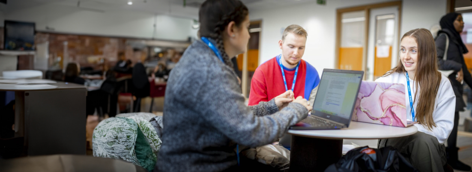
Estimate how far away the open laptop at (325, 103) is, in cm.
159.9
